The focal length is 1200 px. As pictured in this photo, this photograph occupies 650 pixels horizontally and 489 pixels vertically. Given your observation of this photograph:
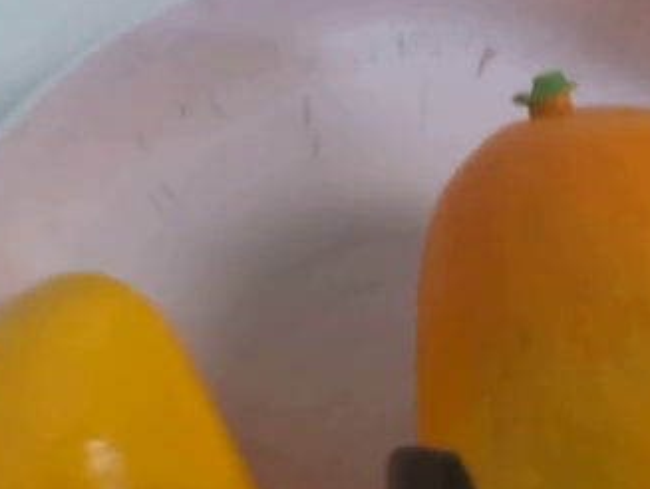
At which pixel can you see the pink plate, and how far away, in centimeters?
(263, 156), 19.3 centimeters

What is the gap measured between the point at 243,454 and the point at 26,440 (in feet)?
0.168

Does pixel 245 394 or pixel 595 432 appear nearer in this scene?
pixel 595 432

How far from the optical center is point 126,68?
0.185 metres

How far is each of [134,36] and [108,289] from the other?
0.131ft

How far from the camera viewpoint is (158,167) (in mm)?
195

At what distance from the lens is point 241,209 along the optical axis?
19.5 centimetres

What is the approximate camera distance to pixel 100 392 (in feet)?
0.511

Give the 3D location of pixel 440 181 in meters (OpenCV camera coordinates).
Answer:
(0.018, -0.010, 0.190)

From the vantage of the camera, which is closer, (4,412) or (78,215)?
(4,412)

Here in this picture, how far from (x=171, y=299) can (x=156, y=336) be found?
30 mm

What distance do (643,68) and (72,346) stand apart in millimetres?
94

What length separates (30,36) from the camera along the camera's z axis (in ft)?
0.663

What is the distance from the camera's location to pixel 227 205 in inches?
7.67

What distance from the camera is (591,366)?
118mm

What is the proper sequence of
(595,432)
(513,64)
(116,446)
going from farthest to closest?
(513,64)
(116,446)
(595,432)

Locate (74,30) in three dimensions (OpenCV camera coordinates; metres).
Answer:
(-0.042, -0.035, 0.201)

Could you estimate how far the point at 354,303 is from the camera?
0.193 meters
